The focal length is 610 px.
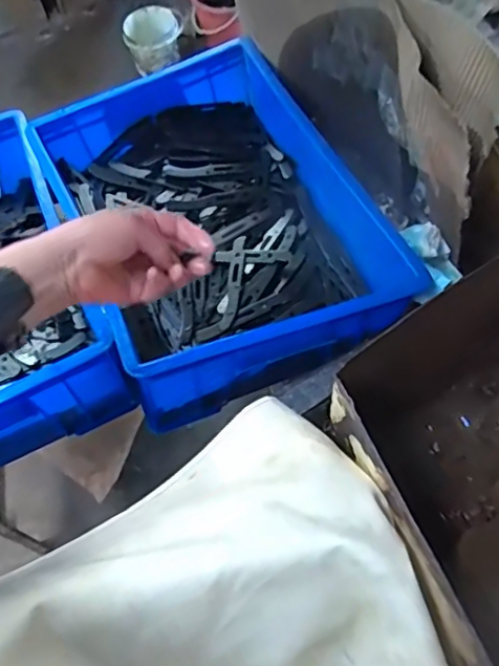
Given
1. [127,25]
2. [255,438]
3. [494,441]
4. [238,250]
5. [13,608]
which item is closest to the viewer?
[13,608]

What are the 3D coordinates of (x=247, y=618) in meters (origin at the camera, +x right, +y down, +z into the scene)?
(-0.002, 0.181, 0.387)

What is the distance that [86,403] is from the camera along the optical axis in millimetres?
606

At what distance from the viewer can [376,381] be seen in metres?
0.62

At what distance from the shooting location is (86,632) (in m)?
0.35

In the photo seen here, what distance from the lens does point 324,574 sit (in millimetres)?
387

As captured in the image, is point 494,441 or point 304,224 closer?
point 494,441

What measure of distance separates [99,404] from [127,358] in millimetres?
103

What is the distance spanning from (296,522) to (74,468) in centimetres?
83.0

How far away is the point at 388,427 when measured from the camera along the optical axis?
24.19 inches

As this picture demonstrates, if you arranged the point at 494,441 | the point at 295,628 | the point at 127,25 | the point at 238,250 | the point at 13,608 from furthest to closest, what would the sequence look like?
the point at 127,25
the point at 238,250
the point at 494,441
the point at 295,628
the point at 13,608

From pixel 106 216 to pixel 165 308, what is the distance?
9.12 inches

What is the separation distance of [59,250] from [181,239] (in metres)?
0.10

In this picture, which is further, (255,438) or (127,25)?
(127,25)

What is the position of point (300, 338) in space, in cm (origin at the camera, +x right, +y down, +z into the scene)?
(4.7, 0.5, 59.2)

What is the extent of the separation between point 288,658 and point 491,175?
1.384 feet

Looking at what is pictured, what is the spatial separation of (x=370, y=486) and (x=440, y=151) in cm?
26.5

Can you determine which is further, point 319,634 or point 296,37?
point 296,37

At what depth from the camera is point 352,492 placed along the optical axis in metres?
0.42

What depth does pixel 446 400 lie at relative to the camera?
623 millimetres

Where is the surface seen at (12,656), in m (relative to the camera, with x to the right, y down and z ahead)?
(-0.135, 0.183, 0.338)

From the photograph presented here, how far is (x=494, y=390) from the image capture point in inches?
25.01

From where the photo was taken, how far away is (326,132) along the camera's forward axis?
726 mm
